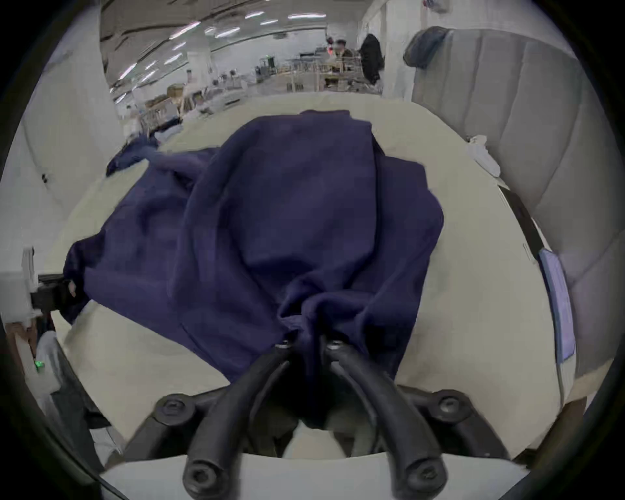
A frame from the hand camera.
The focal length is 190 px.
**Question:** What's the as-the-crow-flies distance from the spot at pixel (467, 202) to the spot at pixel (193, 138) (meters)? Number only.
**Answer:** 0.558

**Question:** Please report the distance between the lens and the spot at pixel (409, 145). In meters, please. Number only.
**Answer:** 0.245

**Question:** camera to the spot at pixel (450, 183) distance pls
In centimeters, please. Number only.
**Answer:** 18.7

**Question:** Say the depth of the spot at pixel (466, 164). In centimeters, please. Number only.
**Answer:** 22.0

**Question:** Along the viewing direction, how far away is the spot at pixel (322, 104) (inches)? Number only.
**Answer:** 15.7

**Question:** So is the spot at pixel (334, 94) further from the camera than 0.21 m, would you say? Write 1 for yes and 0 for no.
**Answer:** 1

